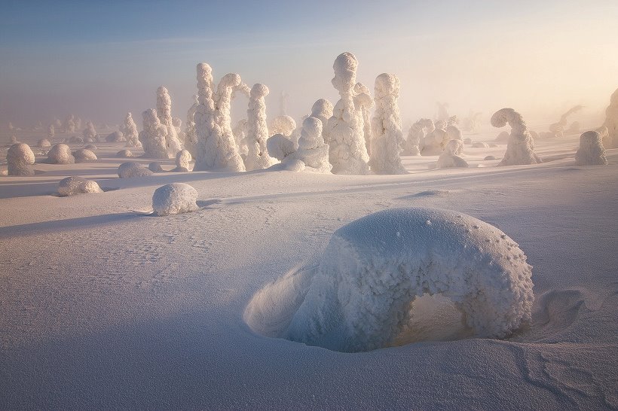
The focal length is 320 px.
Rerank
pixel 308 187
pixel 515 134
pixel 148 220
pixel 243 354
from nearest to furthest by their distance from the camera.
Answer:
pixel 243 354, pixel 148 220, pixel 308 187, pixel 515 134

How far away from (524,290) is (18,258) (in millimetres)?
5065

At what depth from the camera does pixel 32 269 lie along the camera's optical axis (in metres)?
3.40

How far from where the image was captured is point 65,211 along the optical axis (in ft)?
20.2

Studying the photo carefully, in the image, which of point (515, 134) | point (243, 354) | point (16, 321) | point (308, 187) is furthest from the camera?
point (515, 134)

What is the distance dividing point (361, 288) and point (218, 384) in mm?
1003

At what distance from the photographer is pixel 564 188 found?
17.5 feet

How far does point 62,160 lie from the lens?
15789 millimetres

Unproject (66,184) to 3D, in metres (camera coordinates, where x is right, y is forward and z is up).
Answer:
(-6.17, 8.09, 0.55)

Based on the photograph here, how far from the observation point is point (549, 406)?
50.0 inches

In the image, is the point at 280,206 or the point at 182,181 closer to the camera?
the point at 280,206

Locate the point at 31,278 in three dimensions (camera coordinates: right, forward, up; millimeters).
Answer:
(-2766, 3164, -724)

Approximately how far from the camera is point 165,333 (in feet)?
7.00

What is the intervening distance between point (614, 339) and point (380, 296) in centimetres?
116

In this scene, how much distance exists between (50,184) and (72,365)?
11.2 m

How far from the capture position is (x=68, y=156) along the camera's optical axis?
16.2m

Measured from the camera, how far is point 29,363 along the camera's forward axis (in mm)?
1887

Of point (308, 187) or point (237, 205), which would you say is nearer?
point (237, 205)

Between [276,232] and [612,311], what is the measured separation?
327 centimetres

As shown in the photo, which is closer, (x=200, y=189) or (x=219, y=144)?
(x=200, y=189)

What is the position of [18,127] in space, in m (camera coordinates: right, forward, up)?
(-45.47, 49.72, 12.21)

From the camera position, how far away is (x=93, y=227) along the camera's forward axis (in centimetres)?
486

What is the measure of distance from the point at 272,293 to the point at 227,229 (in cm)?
192
